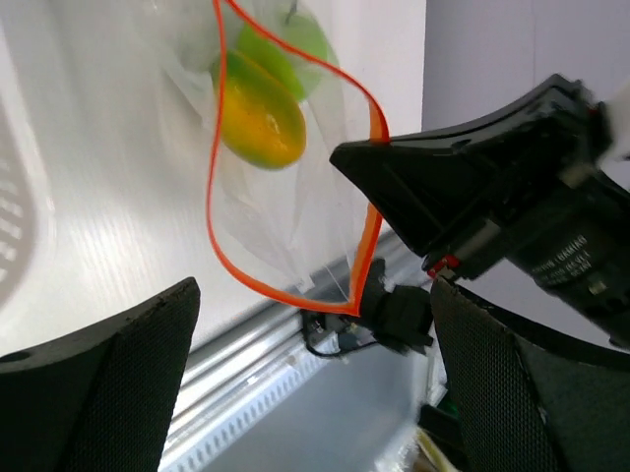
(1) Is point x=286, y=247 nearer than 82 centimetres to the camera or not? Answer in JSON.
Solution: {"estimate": true}
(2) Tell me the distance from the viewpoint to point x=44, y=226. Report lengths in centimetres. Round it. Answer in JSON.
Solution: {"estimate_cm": 27}
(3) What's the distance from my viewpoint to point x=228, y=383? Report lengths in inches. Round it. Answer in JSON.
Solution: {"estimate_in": 17}
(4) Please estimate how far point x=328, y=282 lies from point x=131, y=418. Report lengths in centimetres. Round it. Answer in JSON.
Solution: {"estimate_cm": 45}
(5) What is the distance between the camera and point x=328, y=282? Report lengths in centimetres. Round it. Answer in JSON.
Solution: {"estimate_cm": 54}
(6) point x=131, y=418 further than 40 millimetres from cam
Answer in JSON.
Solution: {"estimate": true}
